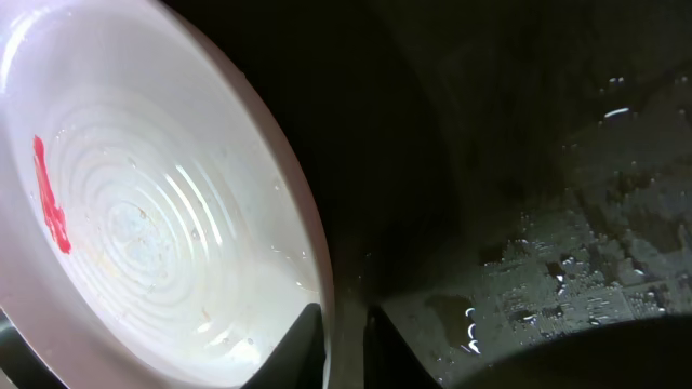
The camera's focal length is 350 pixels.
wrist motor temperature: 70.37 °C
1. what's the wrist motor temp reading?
70.37 °C
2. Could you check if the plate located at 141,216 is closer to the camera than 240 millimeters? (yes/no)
Yes
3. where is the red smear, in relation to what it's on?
The red smear is on the white plate.
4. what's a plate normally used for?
serving or holding food
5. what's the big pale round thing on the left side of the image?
a white plate
